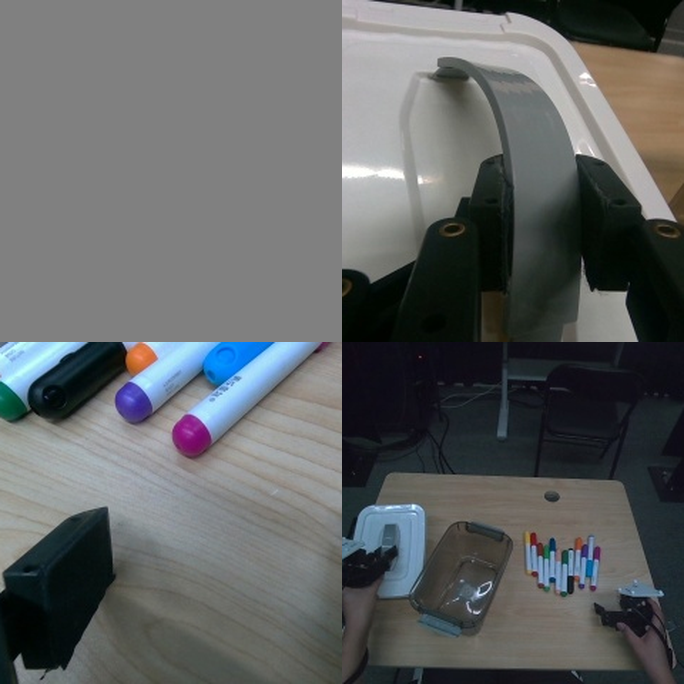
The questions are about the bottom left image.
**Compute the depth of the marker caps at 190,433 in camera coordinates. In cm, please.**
11.4 centimetres

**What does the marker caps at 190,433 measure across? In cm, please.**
1.4 centimetres

